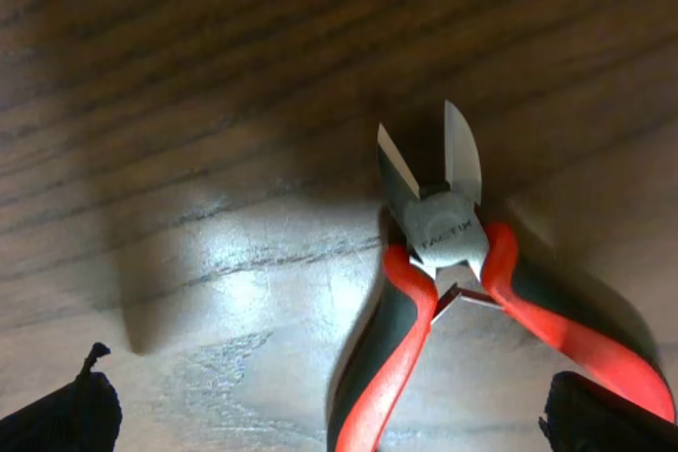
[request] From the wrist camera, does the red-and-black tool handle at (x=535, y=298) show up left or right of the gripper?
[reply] right
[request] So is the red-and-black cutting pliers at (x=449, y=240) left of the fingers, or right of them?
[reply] right
